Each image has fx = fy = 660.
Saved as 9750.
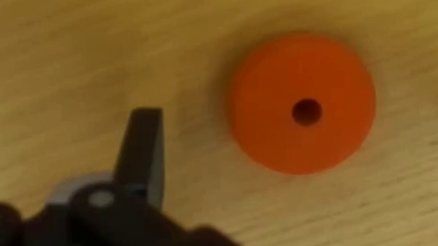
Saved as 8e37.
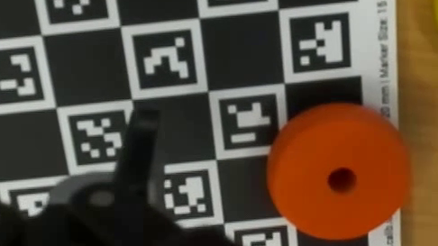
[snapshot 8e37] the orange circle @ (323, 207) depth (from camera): 7 in.
